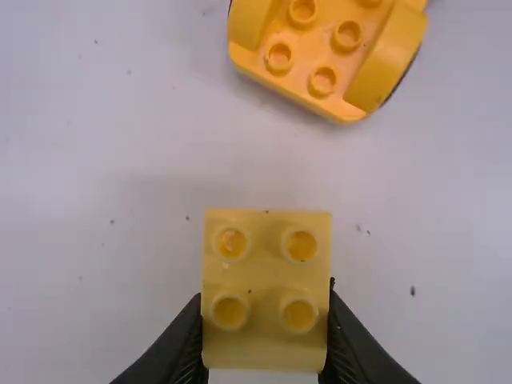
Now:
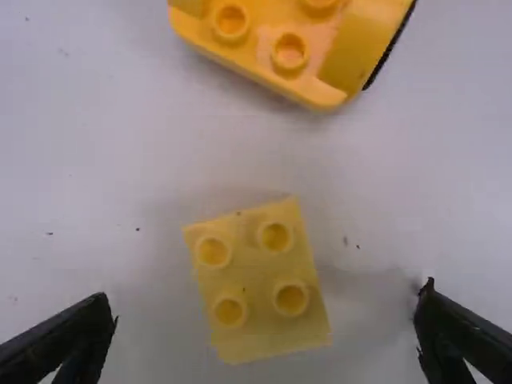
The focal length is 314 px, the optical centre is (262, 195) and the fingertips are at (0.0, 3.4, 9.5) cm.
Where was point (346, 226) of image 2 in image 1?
[358, 216]
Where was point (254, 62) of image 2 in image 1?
[295, 86]
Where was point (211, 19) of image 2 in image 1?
[263, 52]
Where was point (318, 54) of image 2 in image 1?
[344, 81]
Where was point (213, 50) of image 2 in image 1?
[262, 75]
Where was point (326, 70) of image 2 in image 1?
[351, 93]
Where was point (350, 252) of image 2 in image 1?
[362, 238]
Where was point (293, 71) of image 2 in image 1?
[325, 94]
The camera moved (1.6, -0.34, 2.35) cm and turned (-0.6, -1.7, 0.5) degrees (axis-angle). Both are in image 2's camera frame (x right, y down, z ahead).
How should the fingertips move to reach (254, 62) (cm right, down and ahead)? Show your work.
In image 1: (295, 86)
Lens distortion: small
Corrected for the turn = (295, 86) rotated by (0.6, 1.7, -0.5) degrees = (304, 82)
Parallax in x = 304 - 254 = 50 px
Pixels from centre = 304 - 262 = 42 px
Depth = (focal length · move right - pixels from centre · move ahead) / parallax = (314 · 1.6 - 42 · 2.35) / 50 = (502.4 - 98.7) / 50 = 403.7 / 50 = 8.1 cm
Right of the camera = (x - centre x) · depth / focal length = (254 - 262) · 8.1 / 314 = -0.2 cm
Down from the camera = (y - centre y) · depth / focal length = (62 - 195) · 8.1 / 314 = -3.4 cm
Offset = (right, down, depth) - fingertips = (-0.2, -3.4, 8.1) - (0.0, 3.4, 9.5) = (-0.2, -6.8, -1.4) cm
Between the fingers? no
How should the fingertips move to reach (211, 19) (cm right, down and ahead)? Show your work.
In image 1: (263, 52)
Lens distortion: small
Corrected for the turn = (263, 52) rotated by (0.6, 1.7, -0.5) degrees = (271, 48)
Parallax in x = 271 - 211 = 60 px
Pixels from centre = 271 - 262 = 9 px
Depth = (focal length · move right - pixels from centre · move ahead) / parallax = (314 · 1.6 - 9 · 2.35) / 60 = (502.4 - 21.15) / 60 = 481.25 / 60 = 8.0 cm
Right of the camera = (x - centre x) · depth / focal length = (211 - 262) · 8.0 / 314 = -1.3 cm
Down from the camera = (y - centre y) · depth / focal length = (19 - 195) · 8.0 / 314 = -4.5 cm
Offset = (right, down, depth) - fingertips = (-1.3, -4.5, 8.0) - (0.0, 3.4, 9.5) = (-1.3, -7.9, -1.5) cm
Between the fingers? no
